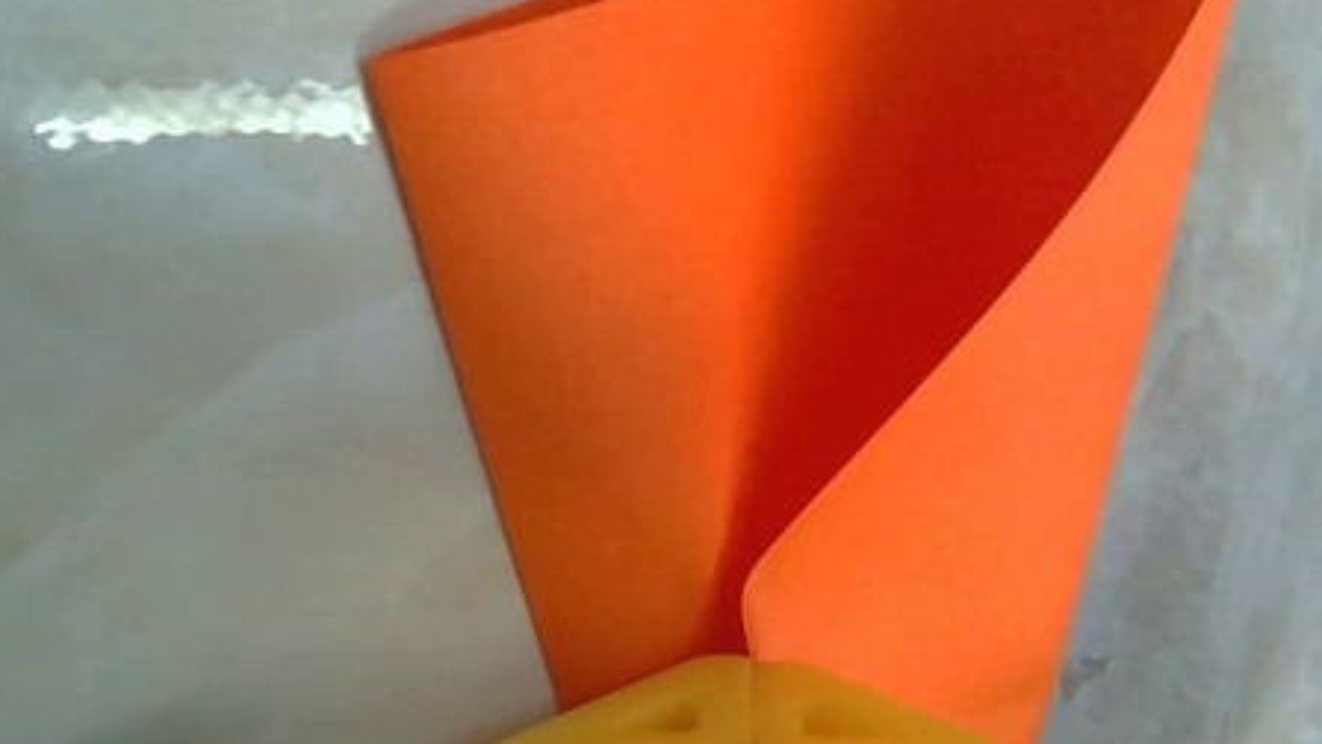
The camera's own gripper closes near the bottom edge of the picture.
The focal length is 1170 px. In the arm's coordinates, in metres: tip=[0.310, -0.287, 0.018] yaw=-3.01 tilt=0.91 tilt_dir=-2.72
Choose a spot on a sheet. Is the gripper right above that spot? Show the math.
Sheet: pixel (821, 258)
Spot straight below the gripper: (699, 695)
Error right in the picture ≈ 0.007 m
Error up in the picture ≈ 0.036 m
Picture right, in the arm's axes = (cos(yaw), sin(yaw)) = (cos(-3.01), sin(-3.01)) = (-0.991, -0.131)
Picture up, in the arm's axes = (-sin(yaw), cos(yaw)) = (0.131, -0.991)
Move = error right × picture right + error up × picture up = 0.007 × (-0.991, -0.131) + 0.036 × (0.131, -0.991) = (-0.002, -0.037) m
Goal = tip + move = (0.310, -0.287) + (-0.002, -0.037) = (0.308, -0.324) m
Length of the move = √((-0.002)² + (-0.037)²) = 0.037 m
Lined up (within 0.02 m)? 0.037 ≥ 0.02, so no
